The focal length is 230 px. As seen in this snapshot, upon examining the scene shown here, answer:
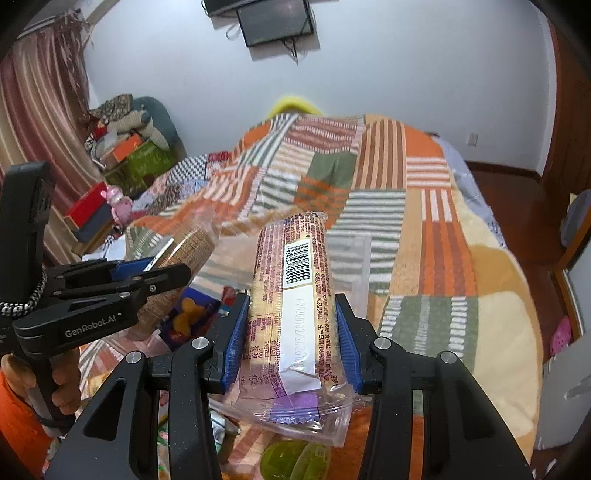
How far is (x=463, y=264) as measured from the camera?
202 millimetres

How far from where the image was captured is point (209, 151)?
1.53 m

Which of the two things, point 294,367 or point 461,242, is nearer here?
point 294,367

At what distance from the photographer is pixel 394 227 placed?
332 millimetres

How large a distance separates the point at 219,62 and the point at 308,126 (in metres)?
1.05

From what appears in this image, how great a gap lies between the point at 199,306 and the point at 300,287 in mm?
160

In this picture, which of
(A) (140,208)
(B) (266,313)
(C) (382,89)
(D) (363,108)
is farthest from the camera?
(D) (363,108)

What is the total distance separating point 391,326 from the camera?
0.599ft

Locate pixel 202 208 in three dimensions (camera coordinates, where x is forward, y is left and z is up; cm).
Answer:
(45.5, 18.3, 7.8)

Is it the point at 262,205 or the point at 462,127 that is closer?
the point at 262,205

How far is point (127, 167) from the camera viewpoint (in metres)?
1.16

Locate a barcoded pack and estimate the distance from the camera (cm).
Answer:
[295, 302], 10.1 cm

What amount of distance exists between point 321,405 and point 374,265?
0.22m

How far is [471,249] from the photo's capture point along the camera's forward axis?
8.47 inches

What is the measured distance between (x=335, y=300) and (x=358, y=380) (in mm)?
47

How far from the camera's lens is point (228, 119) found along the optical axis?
52.38 inches

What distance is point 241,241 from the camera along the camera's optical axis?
0.35 metres

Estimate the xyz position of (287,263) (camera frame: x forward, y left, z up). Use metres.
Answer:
(0.119, 0.001, -0.009)
